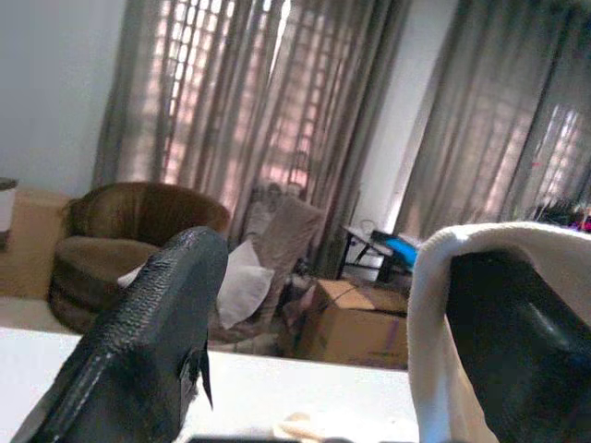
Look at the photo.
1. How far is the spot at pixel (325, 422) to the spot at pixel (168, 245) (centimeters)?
48.2 centimeters
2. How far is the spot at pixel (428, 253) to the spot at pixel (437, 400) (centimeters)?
4.0 centimeters
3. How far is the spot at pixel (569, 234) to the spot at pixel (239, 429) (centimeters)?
46.3 centimeters
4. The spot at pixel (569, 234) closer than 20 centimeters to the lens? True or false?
true
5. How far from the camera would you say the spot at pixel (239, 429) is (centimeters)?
45.2 centimeters
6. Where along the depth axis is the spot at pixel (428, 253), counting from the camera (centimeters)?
8.7 centimeters
